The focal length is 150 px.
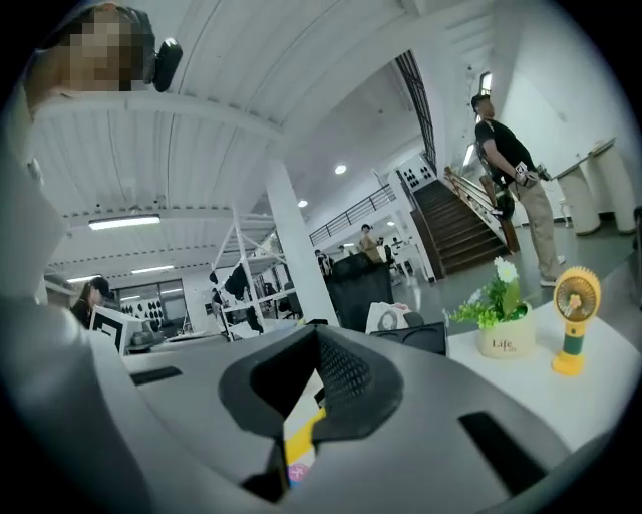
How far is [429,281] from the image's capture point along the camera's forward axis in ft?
7.567

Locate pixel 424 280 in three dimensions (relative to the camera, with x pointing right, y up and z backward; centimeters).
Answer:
(201.2, -50.6, -253.7)

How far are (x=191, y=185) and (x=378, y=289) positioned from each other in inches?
110.54

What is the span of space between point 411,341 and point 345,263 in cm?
94.0

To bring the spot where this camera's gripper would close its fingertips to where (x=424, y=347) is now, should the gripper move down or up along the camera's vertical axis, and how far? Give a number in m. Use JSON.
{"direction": "down", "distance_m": 0.125}

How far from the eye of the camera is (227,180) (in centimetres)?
203.9

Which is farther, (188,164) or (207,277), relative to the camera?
(207,277)

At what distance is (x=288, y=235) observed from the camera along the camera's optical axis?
159.3 cm

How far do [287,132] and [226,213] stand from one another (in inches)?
78.89

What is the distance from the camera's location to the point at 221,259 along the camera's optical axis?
228.4 cm

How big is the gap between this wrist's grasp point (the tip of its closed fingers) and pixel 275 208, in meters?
1.793

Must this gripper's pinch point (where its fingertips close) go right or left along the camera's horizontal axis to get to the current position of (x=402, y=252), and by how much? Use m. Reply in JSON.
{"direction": "right", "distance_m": 1.583}

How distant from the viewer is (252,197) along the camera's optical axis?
2.349m

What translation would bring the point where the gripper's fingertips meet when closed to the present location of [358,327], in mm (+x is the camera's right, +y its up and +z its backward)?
(309, -515, -976)

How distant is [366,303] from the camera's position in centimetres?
108.7

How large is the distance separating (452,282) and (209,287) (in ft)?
22.672

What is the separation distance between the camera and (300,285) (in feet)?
4.965

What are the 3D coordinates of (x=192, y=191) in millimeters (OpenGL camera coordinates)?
(-2017, 997, -1892)

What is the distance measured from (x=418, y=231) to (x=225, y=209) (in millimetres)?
3626

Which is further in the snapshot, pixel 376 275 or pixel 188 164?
pixel 188 164

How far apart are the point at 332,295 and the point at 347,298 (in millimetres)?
134

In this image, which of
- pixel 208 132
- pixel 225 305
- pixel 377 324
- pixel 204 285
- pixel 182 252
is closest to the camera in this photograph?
pixel 377 324

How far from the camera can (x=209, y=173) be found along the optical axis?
1751 millimetres

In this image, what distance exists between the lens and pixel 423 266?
2.421 meters

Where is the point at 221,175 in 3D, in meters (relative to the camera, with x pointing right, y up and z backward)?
(-1.465, 1.179, -1.891)

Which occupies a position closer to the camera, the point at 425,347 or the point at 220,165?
the point at 425,347

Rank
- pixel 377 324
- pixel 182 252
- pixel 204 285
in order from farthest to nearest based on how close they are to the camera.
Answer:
pixel 204 285 > pixel 182 252 > pixel 377 324
